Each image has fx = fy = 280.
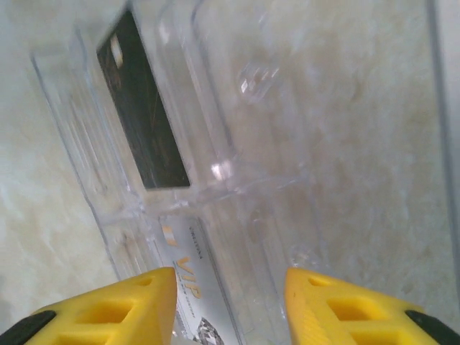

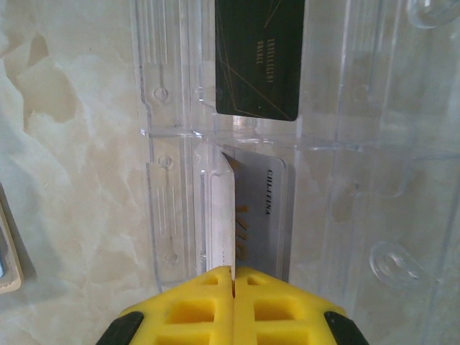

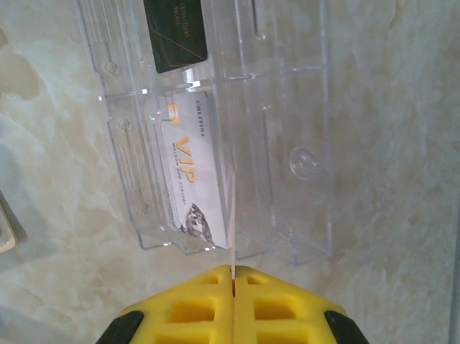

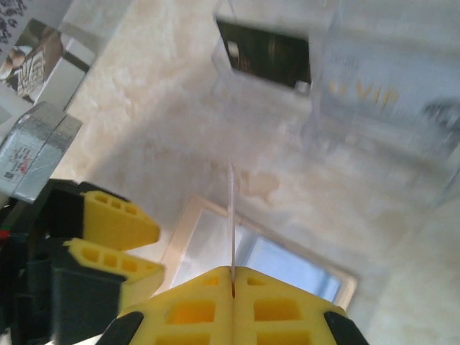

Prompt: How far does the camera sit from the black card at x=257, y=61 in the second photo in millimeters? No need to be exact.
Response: 105 mm

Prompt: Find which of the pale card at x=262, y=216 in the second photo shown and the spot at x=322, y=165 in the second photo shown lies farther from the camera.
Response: the spot at x=322, y=165 in the second photo shown

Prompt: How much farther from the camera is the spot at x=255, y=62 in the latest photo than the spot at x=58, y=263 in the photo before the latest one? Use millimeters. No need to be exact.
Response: 37 mm

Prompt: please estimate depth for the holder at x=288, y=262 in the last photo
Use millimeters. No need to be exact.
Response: 221 mm

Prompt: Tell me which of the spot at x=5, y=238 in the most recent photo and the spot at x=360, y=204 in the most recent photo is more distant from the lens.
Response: the spot at x=360, y=204 in the most recent photo

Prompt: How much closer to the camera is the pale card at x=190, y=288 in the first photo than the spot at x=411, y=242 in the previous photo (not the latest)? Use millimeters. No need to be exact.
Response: 190 mm

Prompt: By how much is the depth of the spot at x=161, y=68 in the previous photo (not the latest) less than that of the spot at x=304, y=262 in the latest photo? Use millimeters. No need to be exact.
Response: 52 mm

